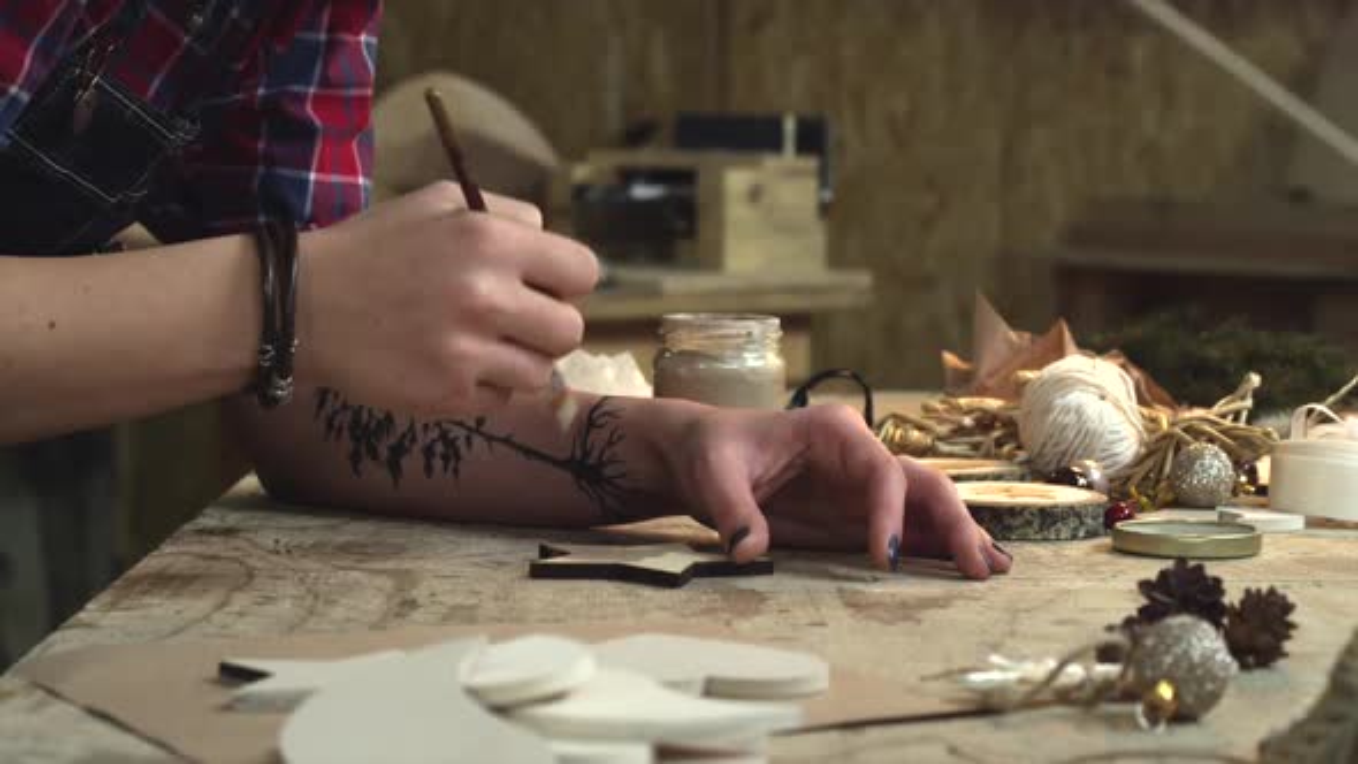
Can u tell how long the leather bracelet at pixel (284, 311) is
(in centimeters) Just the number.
6.8

